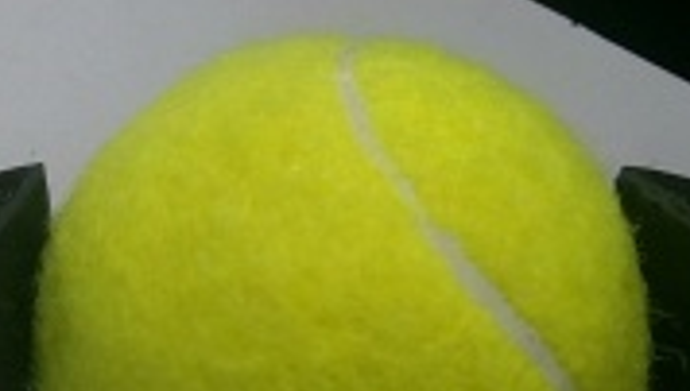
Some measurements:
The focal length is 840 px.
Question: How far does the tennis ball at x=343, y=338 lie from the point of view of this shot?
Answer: Approx. 8 centimeters.

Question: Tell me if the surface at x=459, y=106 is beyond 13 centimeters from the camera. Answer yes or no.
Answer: No.

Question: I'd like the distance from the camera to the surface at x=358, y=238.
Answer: Approx. 8 centimeters.

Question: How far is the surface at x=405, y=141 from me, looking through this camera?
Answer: Approx. 8 centimeters.

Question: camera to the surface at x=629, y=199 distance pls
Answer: Approx. 11 centimeters.

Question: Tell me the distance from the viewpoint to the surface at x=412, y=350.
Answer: Approx. 8 centimeters.

